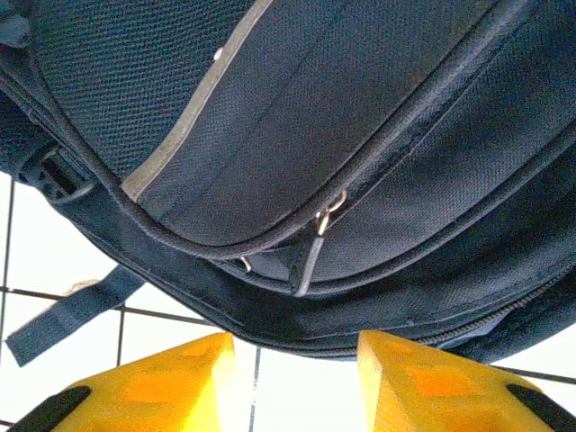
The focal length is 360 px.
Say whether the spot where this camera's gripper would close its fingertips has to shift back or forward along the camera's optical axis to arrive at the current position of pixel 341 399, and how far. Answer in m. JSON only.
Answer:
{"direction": "forward", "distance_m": 0.127}

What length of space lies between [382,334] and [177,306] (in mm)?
182

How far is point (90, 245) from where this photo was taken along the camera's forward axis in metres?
0.248

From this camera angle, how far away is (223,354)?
80 millimetres

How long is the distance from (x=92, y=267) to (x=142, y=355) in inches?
2.78

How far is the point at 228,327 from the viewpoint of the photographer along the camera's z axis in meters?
0.165

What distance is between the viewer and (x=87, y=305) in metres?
0.244

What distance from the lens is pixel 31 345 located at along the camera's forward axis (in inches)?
9.91

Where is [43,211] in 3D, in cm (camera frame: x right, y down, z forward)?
(-17.7, -0.6, 25.5)

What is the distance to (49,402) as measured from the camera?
0.199ft

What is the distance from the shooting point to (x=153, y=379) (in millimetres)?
70

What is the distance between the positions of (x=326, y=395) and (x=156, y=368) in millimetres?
178

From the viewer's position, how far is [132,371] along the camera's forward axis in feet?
0.230

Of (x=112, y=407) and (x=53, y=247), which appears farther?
(x=53, y=247)

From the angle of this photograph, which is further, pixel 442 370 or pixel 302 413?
pixel 302 413

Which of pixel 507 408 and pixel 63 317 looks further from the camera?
pixel 63 317

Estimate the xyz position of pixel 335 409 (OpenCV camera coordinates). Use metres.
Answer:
(0.030, 0.118, 0.221)

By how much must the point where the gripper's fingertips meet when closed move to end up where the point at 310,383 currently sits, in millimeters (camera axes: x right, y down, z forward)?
(12, 69, 130)

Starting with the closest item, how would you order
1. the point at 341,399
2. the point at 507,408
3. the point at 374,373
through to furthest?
the point at 507,408 < the point at 374,373 < the point at 341,399

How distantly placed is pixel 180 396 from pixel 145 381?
1.3cm

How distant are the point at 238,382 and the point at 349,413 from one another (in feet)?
0.239

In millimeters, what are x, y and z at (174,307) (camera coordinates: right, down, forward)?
(-76, 59, 239)

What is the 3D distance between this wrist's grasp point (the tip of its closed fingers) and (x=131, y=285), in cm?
18.0

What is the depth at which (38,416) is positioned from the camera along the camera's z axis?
0.057m

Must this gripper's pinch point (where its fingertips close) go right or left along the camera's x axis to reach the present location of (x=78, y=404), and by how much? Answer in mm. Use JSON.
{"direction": "left", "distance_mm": 37}

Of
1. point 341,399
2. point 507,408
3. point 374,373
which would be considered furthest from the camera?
point 341,399

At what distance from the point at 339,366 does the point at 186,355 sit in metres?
0.165
